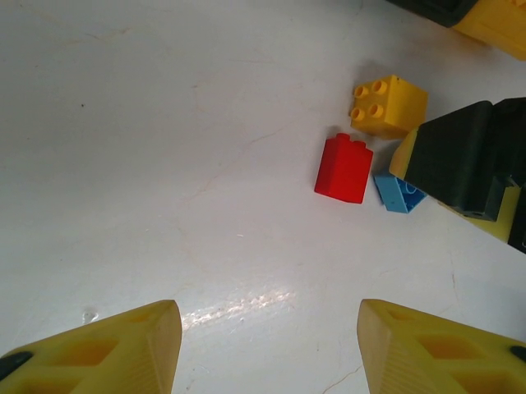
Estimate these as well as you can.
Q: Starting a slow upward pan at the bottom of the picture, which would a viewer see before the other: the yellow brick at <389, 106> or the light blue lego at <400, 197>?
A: The light blue lego
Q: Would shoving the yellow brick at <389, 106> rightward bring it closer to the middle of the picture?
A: No
